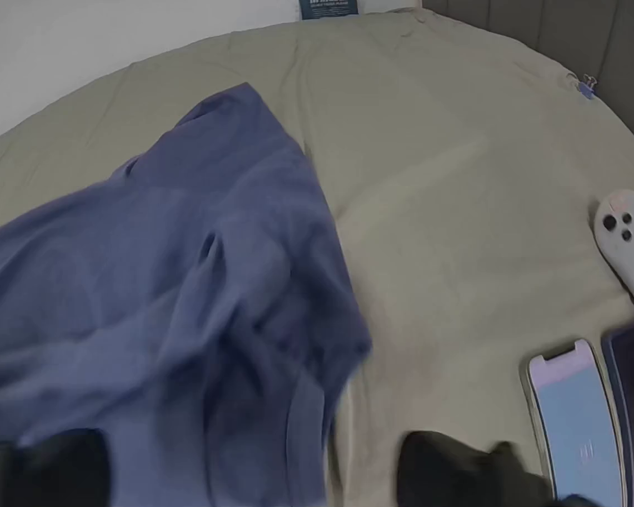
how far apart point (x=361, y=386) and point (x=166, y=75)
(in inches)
Around 25.8 in.

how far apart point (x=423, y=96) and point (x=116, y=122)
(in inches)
Around 18.0 in.

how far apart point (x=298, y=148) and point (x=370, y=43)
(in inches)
Around 14.8 in.

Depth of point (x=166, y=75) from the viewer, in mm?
Around 531 mm.

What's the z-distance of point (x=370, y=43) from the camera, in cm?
Around 51.1 cm.

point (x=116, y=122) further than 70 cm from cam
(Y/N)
N.

